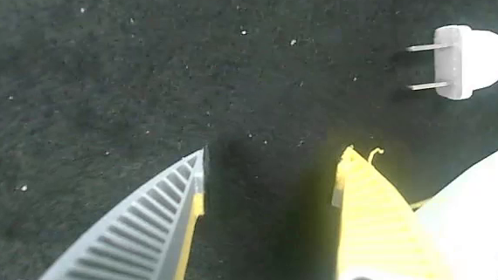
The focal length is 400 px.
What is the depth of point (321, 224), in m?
0.14
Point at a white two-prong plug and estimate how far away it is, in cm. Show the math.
Position in the image: (472, 58)
Opposite edges: (471, 29), (471, 94)
Apparent size = 94 - 29 = 65 px
True size ≈ 2.1 cm
Distance = focal length × true size / apparent size = 400 × 2.1 / 65 = 12.9 cm
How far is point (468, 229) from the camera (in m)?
0.13
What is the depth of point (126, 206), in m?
0.10
